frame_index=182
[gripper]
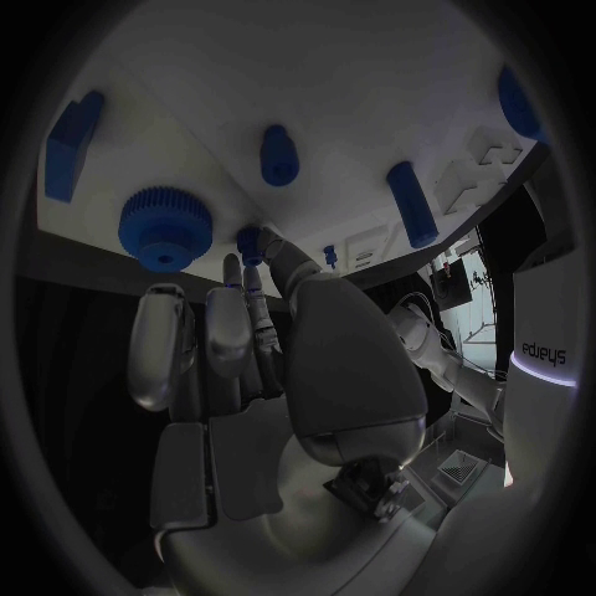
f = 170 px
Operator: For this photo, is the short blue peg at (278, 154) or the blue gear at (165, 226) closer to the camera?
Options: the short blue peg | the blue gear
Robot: the short blue peg
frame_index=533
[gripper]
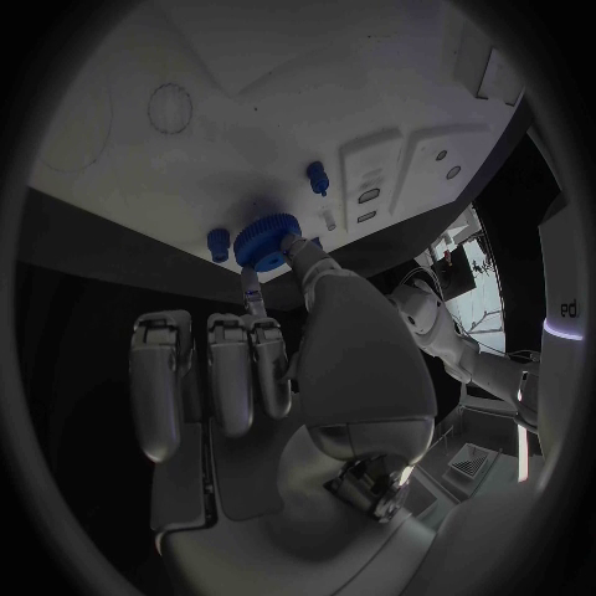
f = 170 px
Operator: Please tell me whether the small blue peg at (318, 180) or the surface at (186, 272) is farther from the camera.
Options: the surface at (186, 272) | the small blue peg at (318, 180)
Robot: the surface at (186, 272)
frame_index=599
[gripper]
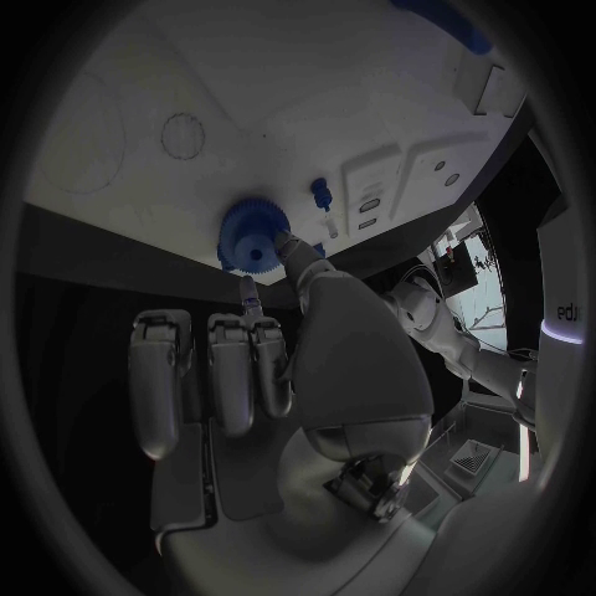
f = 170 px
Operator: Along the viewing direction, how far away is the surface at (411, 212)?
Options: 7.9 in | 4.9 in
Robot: 7.9 in
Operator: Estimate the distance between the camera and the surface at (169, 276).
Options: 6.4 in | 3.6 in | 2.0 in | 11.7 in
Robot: 6.4 in
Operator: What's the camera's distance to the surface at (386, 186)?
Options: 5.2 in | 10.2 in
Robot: 5.2 in
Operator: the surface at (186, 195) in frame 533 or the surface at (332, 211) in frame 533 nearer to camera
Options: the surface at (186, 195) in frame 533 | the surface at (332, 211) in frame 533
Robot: the surface at (186, 195) in frame 533
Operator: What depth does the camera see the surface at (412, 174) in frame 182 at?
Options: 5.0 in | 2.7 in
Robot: 2.7 in
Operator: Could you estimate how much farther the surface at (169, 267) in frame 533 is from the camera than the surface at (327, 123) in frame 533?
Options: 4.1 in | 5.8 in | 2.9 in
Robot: 2.9 in
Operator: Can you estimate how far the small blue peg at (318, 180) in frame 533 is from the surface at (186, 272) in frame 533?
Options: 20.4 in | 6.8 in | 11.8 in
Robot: 6.8 in
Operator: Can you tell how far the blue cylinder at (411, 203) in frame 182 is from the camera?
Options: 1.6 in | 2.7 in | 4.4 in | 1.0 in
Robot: 2.7 in
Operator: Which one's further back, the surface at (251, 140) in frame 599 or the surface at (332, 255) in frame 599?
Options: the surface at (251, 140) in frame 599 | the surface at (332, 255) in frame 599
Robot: the surface at (332, 255) in frame 599
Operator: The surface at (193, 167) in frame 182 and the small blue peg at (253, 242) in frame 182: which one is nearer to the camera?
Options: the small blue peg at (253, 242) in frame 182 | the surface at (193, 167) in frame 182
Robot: the surface at (193, 167) in frame 182
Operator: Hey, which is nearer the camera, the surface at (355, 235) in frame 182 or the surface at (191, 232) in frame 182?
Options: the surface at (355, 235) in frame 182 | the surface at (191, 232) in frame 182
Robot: the surface at (191, 232) in frame 182
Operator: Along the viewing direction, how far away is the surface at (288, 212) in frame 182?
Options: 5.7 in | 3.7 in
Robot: 3.7 in
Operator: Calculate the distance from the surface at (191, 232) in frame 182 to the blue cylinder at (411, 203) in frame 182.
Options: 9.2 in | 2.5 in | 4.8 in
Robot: 4.8 in
